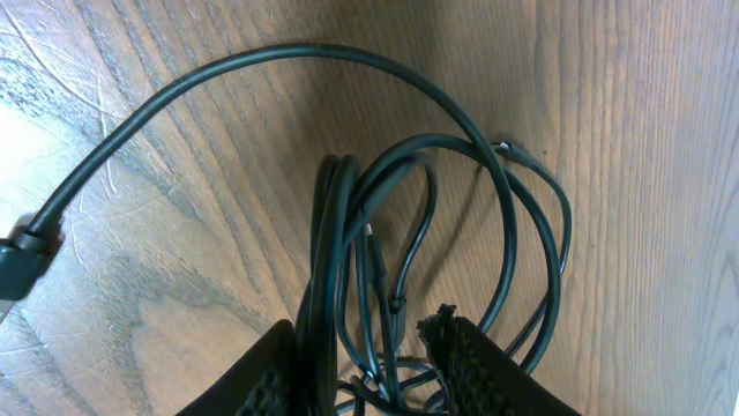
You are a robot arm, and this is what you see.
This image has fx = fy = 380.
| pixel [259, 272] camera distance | 16.8 cm |
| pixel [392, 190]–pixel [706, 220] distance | 36.1 cm |
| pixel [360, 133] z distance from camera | 16.9 cm |
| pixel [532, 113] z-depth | 21.2 cm |
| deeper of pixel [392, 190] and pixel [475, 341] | Pixel [392, 190] |
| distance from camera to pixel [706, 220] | 36.0 cm |
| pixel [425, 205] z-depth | 19.8 cm |
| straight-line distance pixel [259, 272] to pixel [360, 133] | 7.7 cm |
